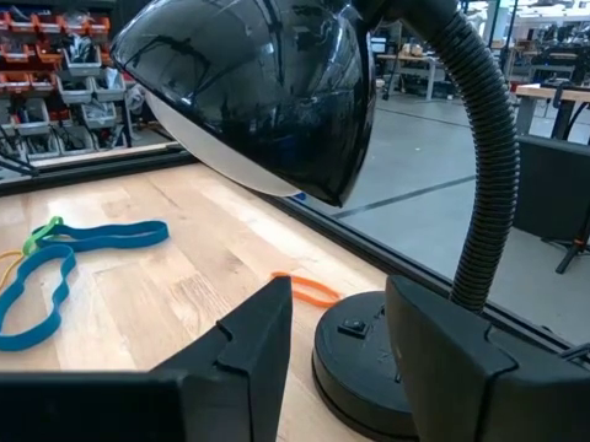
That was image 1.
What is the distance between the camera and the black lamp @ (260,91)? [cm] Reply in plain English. I'd estimate 16.3cm.
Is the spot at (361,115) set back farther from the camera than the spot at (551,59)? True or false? False
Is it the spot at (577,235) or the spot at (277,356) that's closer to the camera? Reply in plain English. Looks like the spot at (277,356).
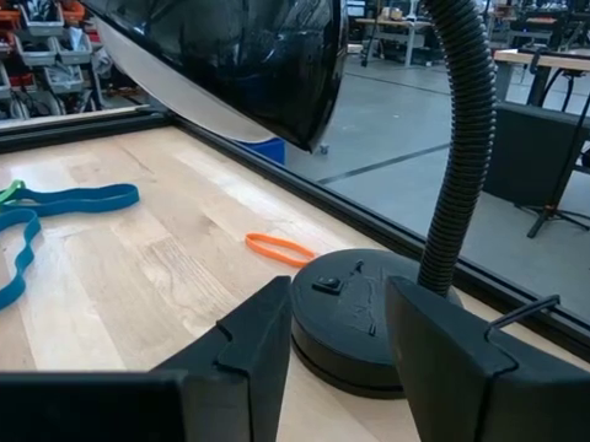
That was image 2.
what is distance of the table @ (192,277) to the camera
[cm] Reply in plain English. Approximately 34.5cm.
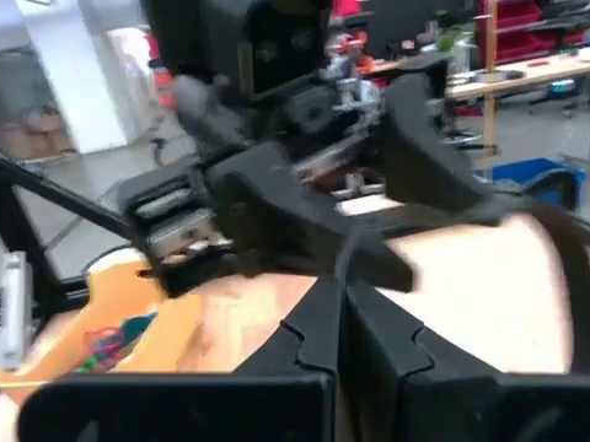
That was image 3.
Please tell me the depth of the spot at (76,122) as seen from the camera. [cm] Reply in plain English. About 504.6cm from the camera.
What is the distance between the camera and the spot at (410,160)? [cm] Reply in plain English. It's 17.6cm away.
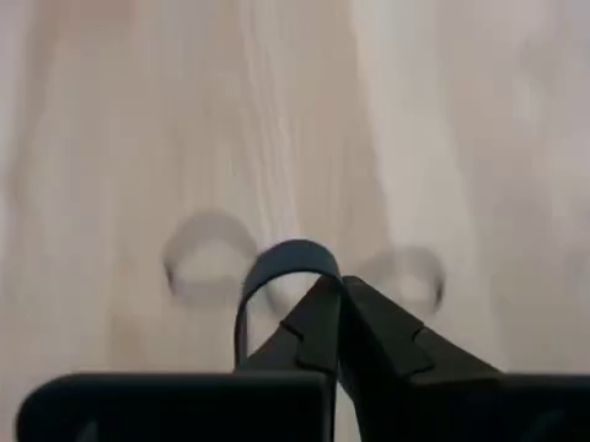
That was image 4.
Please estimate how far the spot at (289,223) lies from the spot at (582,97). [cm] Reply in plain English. I get 20.3cm.
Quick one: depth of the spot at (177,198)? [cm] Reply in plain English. 20.5cm.
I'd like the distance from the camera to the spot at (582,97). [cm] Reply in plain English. Maybe 24.6cm.
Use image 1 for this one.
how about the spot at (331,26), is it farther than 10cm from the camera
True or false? True
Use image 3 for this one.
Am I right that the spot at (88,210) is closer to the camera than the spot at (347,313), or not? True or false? False
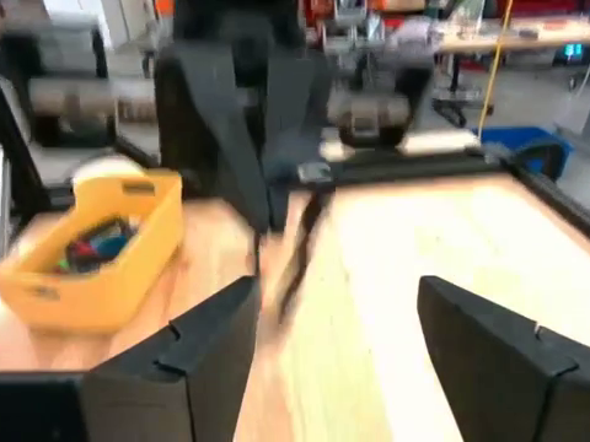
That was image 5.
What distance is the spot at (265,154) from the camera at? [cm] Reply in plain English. The camera is 13.7cm from the spot at (265,154).
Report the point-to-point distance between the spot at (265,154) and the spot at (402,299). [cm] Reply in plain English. Looks like 30.3cm.
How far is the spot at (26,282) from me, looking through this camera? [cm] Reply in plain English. It's roughly 33.6cm from the lens.
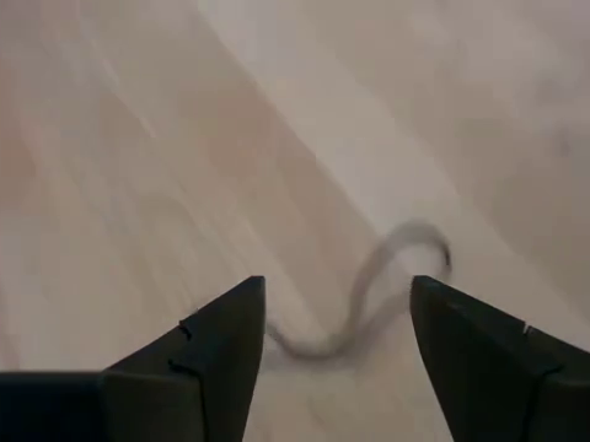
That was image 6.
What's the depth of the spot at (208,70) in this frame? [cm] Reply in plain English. Looks like 24.5cm.
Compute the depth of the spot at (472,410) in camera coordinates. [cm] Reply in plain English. 7.6cm or so.
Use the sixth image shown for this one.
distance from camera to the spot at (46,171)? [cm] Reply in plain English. Somewhere near 24.2cm.
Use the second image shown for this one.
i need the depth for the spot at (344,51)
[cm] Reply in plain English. 17.2cm.
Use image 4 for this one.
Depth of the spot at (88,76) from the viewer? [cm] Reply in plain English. Around 22.7cm.
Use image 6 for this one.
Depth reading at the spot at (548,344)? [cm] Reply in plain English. Somewhere near 6.6cm.
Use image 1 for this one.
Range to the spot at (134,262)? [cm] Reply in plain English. I'd estimate 43.1cm.
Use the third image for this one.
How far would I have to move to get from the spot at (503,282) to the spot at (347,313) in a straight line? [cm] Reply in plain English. 42.6cm
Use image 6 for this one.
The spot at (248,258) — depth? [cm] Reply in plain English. It's about 19.8cm away.
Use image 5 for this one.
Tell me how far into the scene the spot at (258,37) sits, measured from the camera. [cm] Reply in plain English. I'd estimate 17.2cm.
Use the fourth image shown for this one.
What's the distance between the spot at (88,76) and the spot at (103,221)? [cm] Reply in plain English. Best guess: 9.1cm.
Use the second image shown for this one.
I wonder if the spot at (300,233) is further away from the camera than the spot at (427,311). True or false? True
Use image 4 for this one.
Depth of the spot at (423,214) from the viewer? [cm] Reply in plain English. It's 21.1cm away.
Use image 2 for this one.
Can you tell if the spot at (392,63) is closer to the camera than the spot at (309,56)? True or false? False
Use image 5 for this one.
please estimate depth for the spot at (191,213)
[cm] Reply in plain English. I'd say 56.2cm.
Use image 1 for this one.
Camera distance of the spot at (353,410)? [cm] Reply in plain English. 24.9cm from the camera.
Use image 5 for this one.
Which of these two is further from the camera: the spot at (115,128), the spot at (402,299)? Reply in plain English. That's the spot at (402,299).
